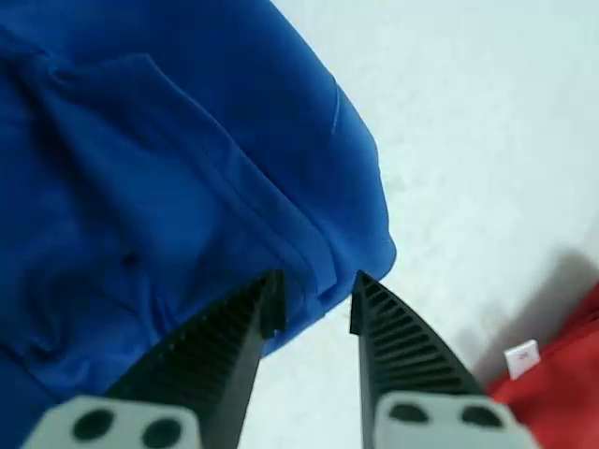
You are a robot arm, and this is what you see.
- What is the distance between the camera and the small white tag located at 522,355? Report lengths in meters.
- 0.184 meters
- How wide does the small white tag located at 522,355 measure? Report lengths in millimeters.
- 15 millimeters
